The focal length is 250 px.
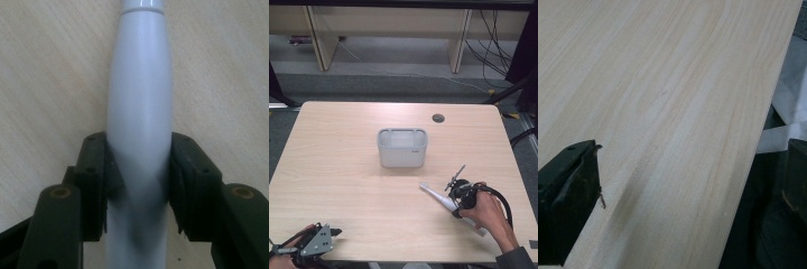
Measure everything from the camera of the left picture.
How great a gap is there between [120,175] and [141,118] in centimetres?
2.1

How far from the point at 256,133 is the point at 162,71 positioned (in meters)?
0.065

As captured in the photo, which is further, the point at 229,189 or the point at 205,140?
the point at 205,140

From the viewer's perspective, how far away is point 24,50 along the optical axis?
0.345 ft

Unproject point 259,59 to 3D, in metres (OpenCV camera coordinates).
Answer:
(0.055, -0.034, 0.116)

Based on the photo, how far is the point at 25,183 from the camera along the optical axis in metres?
0.115

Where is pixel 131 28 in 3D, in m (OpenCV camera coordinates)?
(-0.001, -0.035, 0.081)

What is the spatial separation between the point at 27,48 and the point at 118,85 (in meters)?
0.051

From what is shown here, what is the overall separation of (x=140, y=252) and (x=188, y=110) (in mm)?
64

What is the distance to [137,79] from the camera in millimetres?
81

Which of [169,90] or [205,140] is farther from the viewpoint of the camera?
[205,140]

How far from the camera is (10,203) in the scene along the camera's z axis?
11.5 cm

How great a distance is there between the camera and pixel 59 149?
0.114 m

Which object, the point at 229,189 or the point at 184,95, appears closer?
the point at 229,189

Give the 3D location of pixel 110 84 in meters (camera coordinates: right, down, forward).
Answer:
(-0.009, -0.018, 0.087)

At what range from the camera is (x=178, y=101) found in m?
0.115

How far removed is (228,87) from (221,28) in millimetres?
26

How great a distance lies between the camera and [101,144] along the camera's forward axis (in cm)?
8.6

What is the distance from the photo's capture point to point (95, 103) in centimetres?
11.2

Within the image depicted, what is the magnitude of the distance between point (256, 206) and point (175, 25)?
8.0cm

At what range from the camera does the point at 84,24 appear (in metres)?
0.106
